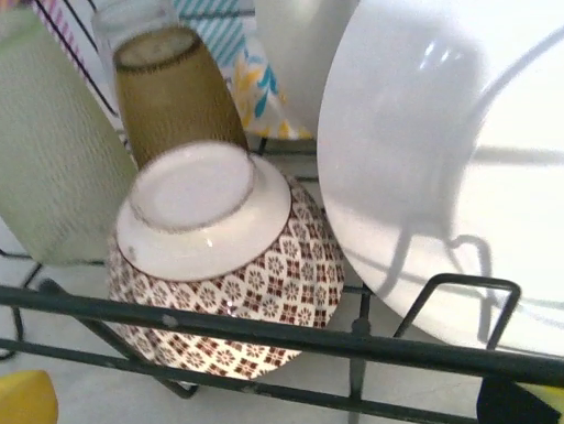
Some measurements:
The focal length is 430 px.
(1) A crop window is centered on the amber cup at column 179, row 100. To re-center it on the pale-green cup at column 19, row 139, which way should it slide, right or left?
Solution: left
(2) To drag the pale-green cup at column 19, row 139 toward the centre of the photo, which way should it be pulled, right or left?
Solution: right
